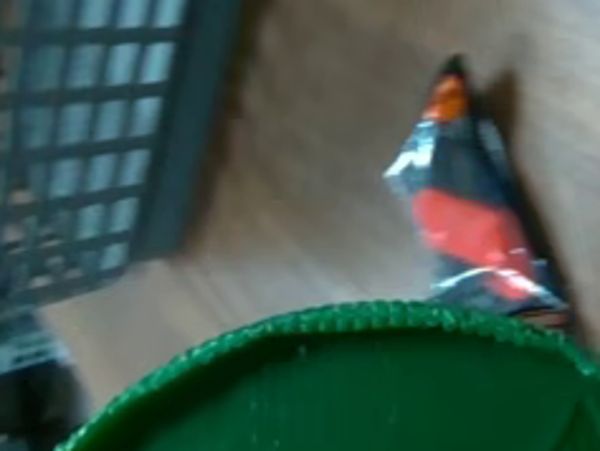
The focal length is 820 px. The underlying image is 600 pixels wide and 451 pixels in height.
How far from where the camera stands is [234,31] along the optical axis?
1.677ft

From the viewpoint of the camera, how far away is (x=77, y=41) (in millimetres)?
444

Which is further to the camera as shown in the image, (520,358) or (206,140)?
(206,140)

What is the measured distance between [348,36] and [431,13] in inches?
2.43

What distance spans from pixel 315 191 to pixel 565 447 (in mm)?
409

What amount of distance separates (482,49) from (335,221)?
138 millimetres

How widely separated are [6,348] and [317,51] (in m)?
2.350

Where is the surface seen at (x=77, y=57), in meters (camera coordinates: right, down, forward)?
(-0.117, -0.090, 0.449)

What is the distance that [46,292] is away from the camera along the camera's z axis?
0.539m

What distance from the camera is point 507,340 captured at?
0.205ft

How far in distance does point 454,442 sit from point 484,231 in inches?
11.38

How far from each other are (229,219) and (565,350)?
0.483m

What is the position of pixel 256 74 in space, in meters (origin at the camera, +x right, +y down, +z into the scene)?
(-0.025, -0.091, 0.499)

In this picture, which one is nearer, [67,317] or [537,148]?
[537,148]

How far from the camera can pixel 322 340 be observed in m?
0.065

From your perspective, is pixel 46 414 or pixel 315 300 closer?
pixel 315 300

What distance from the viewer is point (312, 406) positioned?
6.4 centimetres

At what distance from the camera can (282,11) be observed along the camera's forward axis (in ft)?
1.548

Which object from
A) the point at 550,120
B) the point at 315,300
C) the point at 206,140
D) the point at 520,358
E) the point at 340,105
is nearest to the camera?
the point at 520,358

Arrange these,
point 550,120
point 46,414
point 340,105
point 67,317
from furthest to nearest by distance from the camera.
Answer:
point 46,414 > point 67,317 > point 340,105 > point 550,120

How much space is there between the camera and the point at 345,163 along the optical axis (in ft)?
1.456

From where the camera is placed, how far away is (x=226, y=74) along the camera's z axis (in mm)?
524

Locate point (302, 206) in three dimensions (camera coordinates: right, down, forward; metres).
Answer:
(0.003, -0.011, 0.477)
